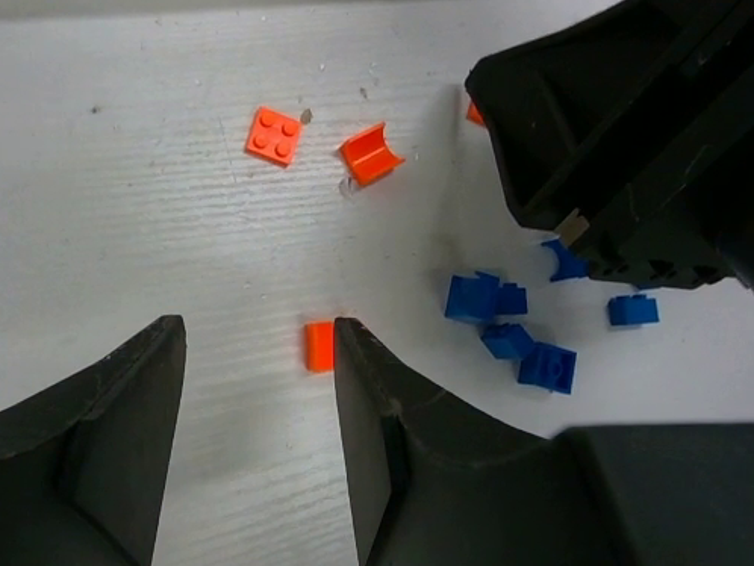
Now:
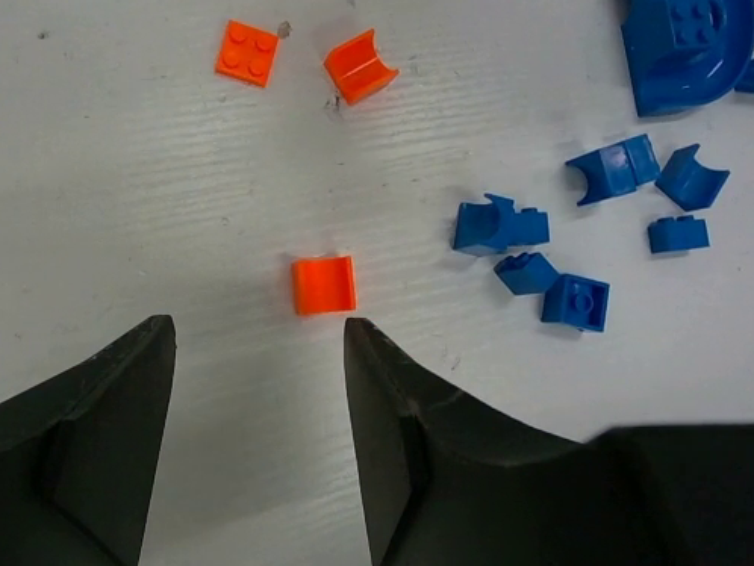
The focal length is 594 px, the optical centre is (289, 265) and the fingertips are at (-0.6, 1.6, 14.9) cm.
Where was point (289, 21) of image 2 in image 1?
[311, 110]
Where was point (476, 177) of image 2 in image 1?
[466, 254]
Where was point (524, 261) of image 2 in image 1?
[506, 330]
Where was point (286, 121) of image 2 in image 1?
[305, 197]
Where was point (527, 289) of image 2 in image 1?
[507, 355]
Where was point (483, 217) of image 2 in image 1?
[471, 289]
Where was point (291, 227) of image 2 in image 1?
[305, 292]
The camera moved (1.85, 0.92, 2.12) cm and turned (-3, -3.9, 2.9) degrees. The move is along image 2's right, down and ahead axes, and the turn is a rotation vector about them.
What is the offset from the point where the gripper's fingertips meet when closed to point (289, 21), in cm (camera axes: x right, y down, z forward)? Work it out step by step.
Same point in image 1: (311, 110)
Lens distortion: small
With the camera's turn undone = (311, 110) rotated by (3, 3.9, -2.9) degrees = (343, 74)
Disparity in x = 343 - 289 = 54 px
Pixels from centre = 343 - 289 = 54 px
Depth = (focal length × move right - pixels from centre × move ahead) / disparity = (594 × 1.85 - 54 × 2.12) / 54 = (1098.9 - 114.48) / 54 = 984.42 / 54 = 18.2 cm
Right of the camera = (x - centre x) × depth / focal length = (289 - 289) × 18.2 / 594 = 0.0 cm
Down from the camera = (y - centre y) × depth / focal length = (21 - 265) × 18.2 / 594 = -7.5 cm
From the fingertips = (right, down, depth) - fingertips = (0.0, -7.5, 18.2) - (-0.6, 1.6, 14.9) = (0.6, -9.1, 3.3) cm
Between the fingers? no
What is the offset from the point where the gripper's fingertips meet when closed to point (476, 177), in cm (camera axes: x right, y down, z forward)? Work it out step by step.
Same point in image 1: (466, 254)
Lens distortion: small
With the camera's turn undone = (466, 254) rotated by (3, 3.9, -2.9) degrees = (510, 212)
Disparity in y = 212 - 177 = 35 px
Pixels from centre = 212 - 265 = -53 px
Depth = (focal length × move down - pixels from centre × move ahead) / disparity = (594 × 0.92 - (-53) × 2.12) / 35 = (546.48 - (-112.36)) / 35 = 658.84 / 35 = 18.8 cm
Right of the camera = (x - centre x) × depth / focal length = (476 - 289) × 18.8 / 594 = 5.9 cm
Down from the camera = (y - centre y) × depth / focal length = (177 - 265) × 18.8 / 594 = -2.8 cm
From the fingertips = (right, down, depth) - fingertips = (5.9, -2.8, 18.8) - (-0.6, 1.6, 14.9) = (6.5, -4.4, 3.9) cm
Between the fingers? no
